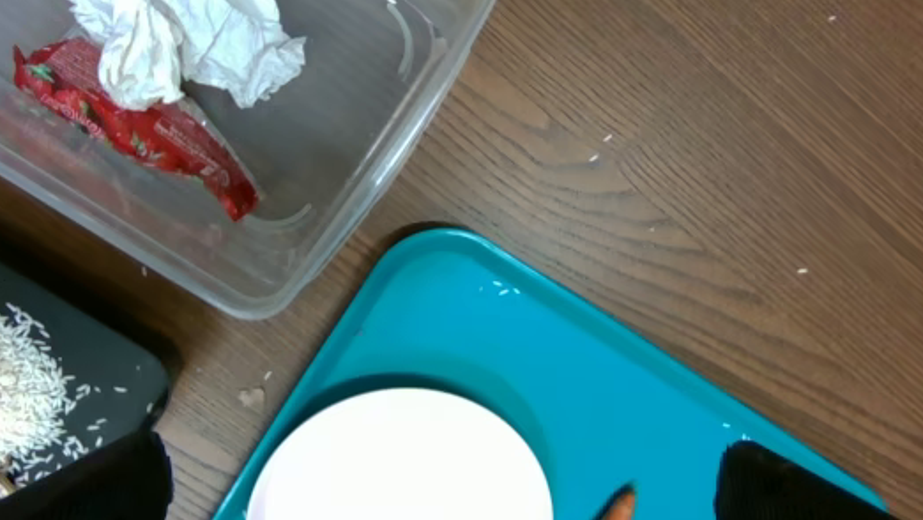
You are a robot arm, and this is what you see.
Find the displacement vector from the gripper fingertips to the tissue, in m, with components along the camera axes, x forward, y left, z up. (0.180, 0.130, 0.157)
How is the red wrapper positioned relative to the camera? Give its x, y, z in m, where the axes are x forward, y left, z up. (0.291, 0.146, 0.063)
